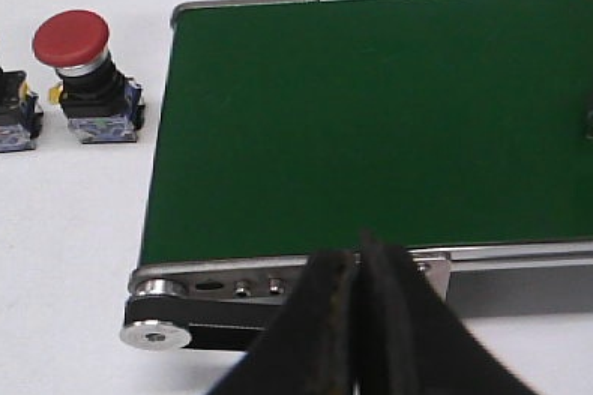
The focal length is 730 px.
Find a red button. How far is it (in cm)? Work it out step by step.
Location: (74, 36)
Endpoints: (34, 43), (108, 33)
Span in pixels = √((108 − 34)² + (43 − 33)²) = 75 px
True span ≈ 3.7 cm
Distance from the camera = focal length × true span / span in pixels = 730 × 3.7 / 75 = 36.0 cm
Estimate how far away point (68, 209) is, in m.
0.403
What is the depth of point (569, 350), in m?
0.342
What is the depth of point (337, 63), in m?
0.366
